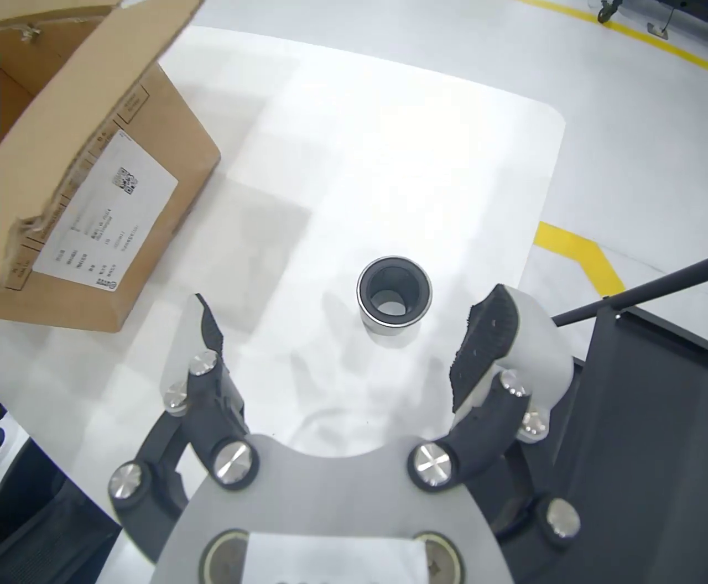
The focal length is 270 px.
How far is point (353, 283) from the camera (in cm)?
25.7
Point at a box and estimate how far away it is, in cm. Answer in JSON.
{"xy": [107, 158], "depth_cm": 20.1}
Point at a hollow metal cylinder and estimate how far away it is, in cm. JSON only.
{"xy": [394, 280], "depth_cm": 20.8}
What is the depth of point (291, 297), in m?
0.260
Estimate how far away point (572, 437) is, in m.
0.364
